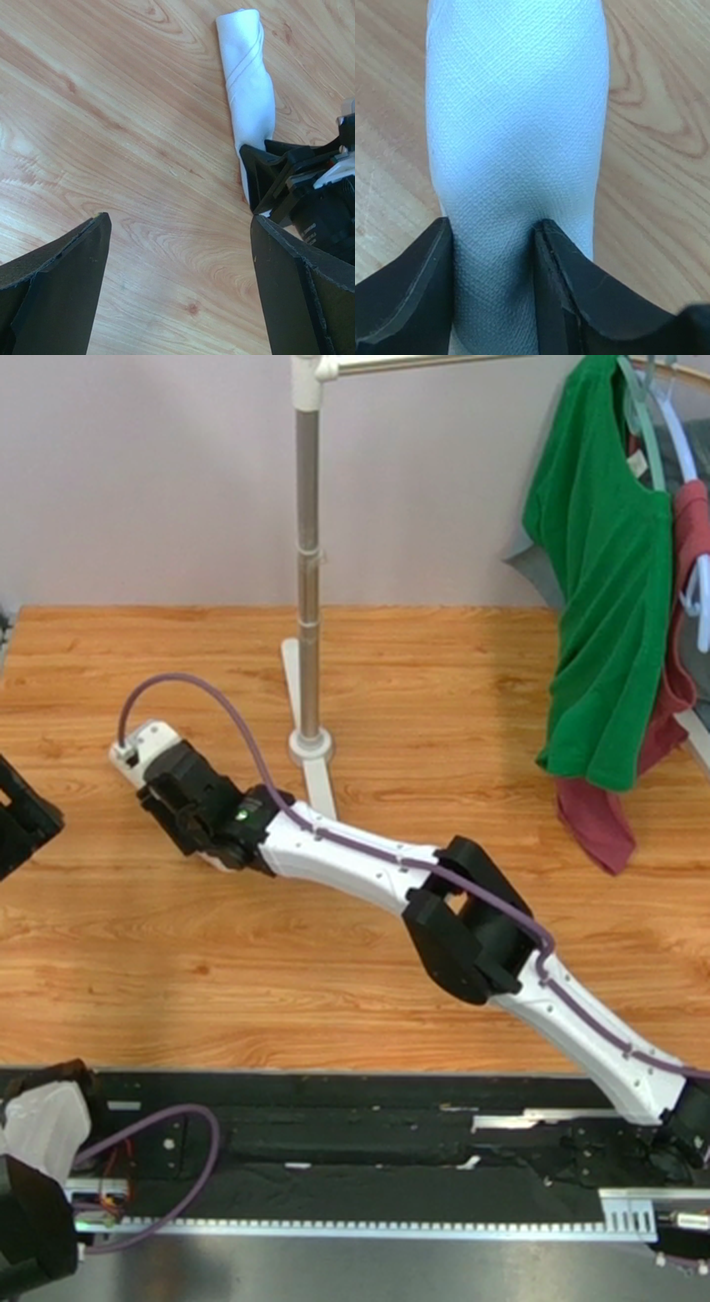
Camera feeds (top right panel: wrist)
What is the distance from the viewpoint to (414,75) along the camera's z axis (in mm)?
163

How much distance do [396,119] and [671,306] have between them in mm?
115

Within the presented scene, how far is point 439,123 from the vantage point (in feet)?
0.437

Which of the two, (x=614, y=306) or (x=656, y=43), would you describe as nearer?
(x=614, y=306)

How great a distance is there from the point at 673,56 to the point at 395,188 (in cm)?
10.8

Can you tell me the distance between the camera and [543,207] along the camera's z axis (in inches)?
5.30

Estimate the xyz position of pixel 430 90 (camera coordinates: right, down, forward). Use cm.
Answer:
(-2.9, -2.4, 13.5)

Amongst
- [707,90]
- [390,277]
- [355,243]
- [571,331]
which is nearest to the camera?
[571,331]

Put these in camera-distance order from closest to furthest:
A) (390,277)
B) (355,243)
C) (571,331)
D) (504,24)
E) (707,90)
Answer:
(571,331) < (390,277) < (504,24) < (355,243) < (707,90)

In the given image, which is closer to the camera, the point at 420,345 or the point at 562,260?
the point at 420,345

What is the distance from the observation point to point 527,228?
0.134 metres

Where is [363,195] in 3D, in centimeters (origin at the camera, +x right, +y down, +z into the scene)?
(-5.6, 0.6, 15.9)

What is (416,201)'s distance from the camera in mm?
162

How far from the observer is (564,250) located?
0.112 meters

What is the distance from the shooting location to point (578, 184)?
0.456 ft

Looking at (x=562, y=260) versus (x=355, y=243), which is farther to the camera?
(x=355, y=243)

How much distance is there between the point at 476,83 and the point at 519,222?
3.9 cm

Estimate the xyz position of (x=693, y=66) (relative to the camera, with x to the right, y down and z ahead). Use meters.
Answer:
(0.057, -0.040, 0.180)

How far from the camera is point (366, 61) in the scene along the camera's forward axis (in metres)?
0.160

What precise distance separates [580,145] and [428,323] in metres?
0.067

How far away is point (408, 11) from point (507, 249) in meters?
0.089

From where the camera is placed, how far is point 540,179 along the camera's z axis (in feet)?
0.433
